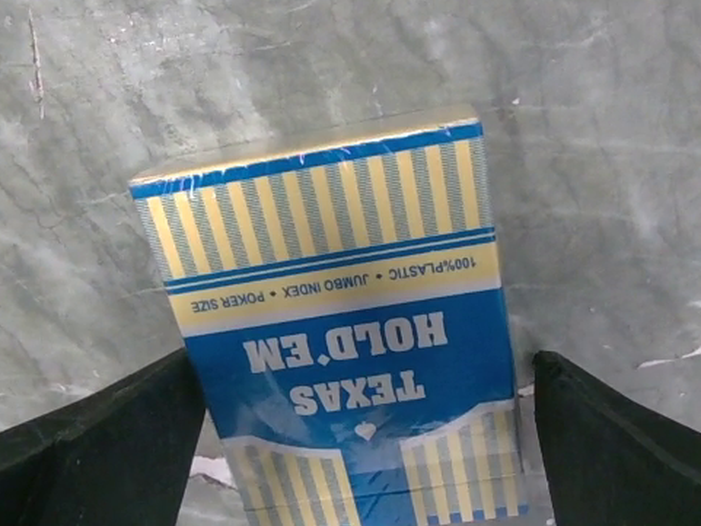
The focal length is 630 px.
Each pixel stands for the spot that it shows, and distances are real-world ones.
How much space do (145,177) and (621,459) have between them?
0.307ft

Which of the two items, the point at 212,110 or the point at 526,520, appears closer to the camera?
the point at 212,110

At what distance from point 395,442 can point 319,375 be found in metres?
0.023

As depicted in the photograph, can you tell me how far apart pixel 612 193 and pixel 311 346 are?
0.071m

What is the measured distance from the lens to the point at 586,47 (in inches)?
4.80

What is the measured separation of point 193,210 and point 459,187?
0.161 ft

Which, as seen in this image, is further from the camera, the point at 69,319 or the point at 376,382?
the point at 69,319

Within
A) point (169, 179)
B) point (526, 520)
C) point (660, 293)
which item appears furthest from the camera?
point (526, 520)

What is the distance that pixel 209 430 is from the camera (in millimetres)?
164

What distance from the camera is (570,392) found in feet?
0.374

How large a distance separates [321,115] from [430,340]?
0.051m

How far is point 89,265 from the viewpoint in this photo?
14.9cm

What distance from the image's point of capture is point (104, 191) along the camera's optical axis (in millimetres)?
142

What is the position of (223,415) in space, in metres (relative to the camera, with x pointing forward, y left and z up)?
(0.135, 0.027, -0.033)

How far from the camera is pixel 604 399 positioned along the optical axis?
4.23 inches

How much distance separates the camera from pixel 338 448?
136 mm

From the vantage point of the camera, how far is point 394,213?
11.6 cm

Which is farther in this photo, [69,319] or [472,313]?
[69,319]

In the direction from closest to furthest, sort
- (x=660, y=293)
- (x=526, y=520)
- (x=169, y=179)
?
(x=169, y=179)
(x=660, y=293)
(x=526, y=520)

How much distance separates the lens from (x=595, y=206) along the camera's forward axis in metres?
0.133

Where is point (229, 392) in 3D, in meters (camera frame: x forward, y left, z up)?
(0.133, 0.025, -0.027)

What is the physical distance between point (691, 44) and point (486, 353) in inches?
2.85

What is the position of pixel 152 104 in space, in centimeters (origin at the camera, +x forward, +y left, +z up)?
(13.4, 4.1, 3.3)
